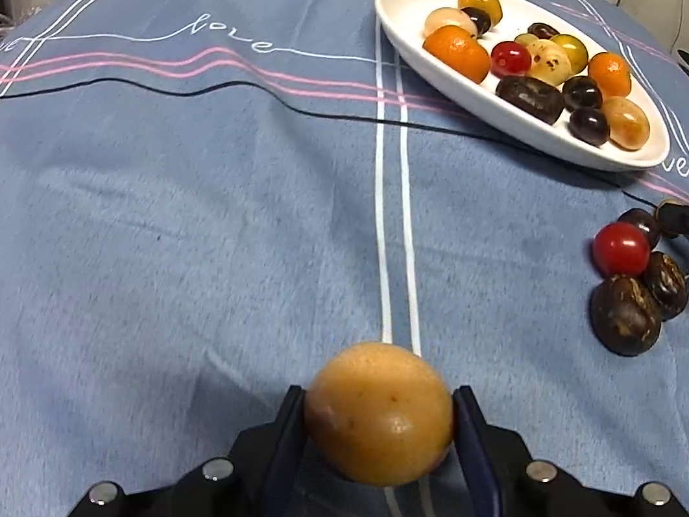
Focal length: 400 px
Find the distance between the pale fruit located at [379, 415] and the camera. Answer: About 10.2 centimetres from the camera.
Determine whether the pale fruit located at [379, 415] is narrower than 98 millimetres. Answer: yes
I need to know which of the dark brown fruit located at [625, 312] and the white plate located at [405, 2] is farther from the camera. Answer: Looks like the white plate.
